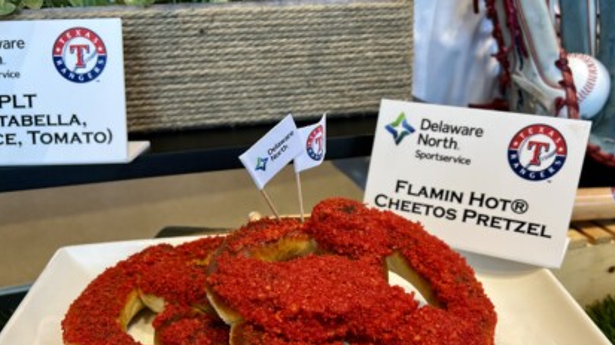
distance the placard with flamin hot cheetos pretzel text at (480,177) and the baseball at (590,84)
Tell me briefly. My estimate is 28.0 centimetres.
Looking at this photo, what's the depth of the baseball at (590,84)? Tell me briefly. Roughly 90.7 centimetres from the viewpoint.
What is the true length of the placard with flamin hot cheetos pretzel text at (480,177), not its size in pixels? Tell me briefly. About 18.0 centimetres, I think.
Along the viewing direction, how far away is the placard with flamin hot cheetos pretzel text at (480,177)? Tell me briefly. Its depth is about 70.9 centimetres.
Can you estimate how long the baseball at (590,84) is? Tell me briefly. I'd put the baseball at (590,84) at 6.9 centimetres.
